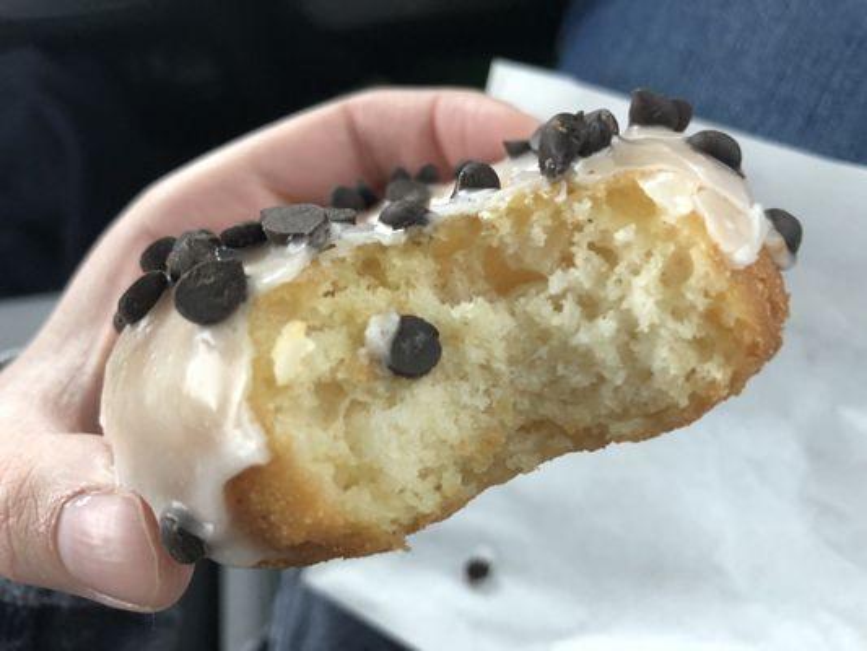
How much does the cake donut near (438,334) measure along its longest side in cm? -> 8.2 cm
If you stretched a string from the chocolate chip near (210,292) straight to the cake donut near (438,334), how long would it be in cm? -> 2.6 cm
